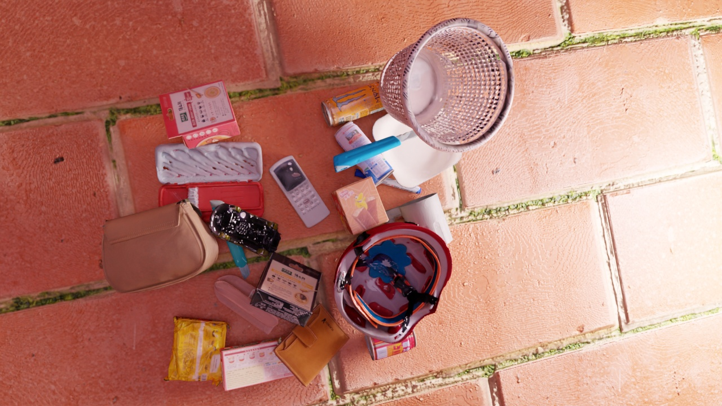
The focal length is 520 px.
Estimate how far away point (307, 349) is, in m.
1.007
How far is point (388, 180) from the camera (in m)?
1.081
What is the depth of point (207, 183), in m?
0.986
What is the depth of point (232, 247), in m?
1.004
